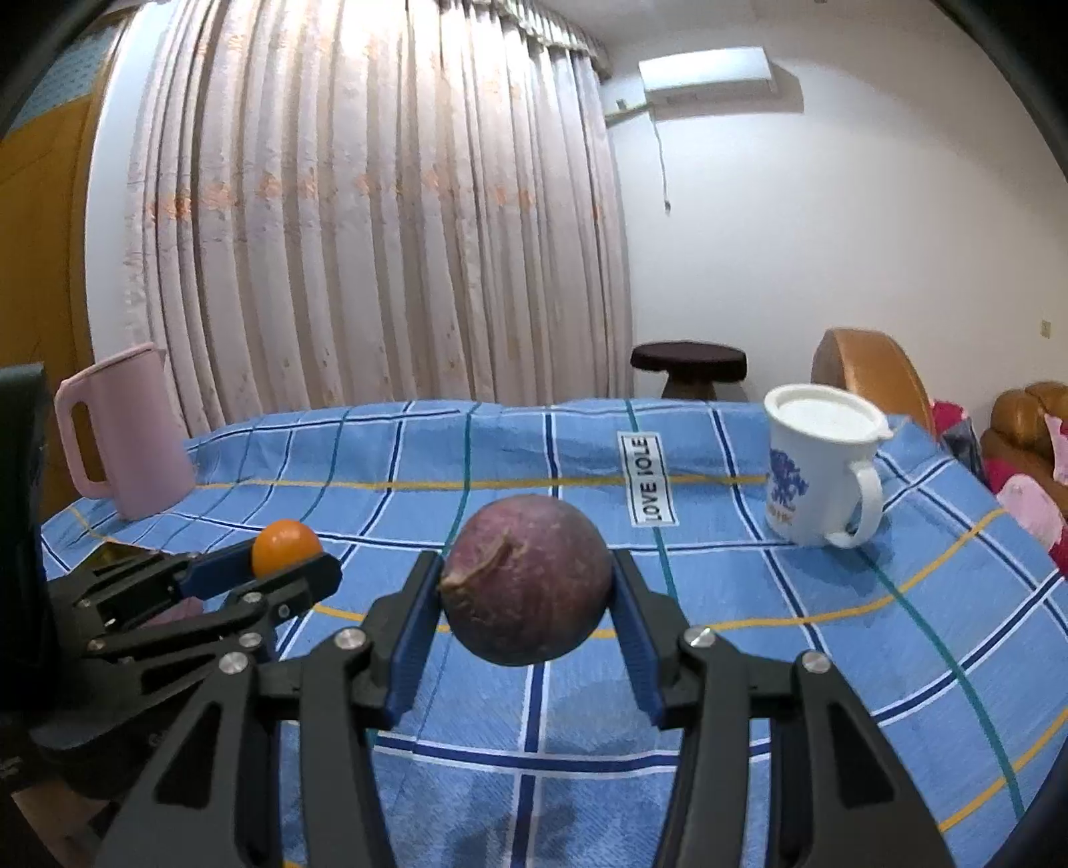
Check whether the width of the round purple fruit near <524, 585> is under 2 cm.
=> nope
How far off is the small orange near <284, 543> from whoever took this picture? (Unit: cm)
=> 14.8 cm
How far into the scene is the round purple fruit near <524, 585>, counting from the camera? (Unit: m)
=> 0.090 m
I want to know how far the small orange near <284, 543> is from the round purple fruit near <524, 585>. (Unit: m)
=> 0.116 m
